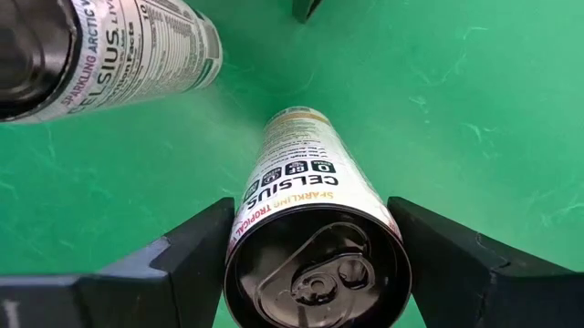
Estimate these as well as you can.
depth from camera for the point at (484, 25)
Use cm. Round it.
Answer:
Around 21 cm.
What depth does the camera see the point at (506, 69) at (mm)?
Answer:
Around 220 mm.
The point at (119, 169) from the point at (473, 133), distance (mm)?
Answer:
Around 286 mm.
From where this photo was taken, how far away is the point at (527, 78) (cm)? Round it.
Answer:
Around 22 cm.
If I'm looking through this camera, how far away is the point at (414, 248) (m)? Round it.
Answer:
Around 0.09 m.
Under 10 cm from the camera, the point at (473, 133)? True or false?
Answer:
False.
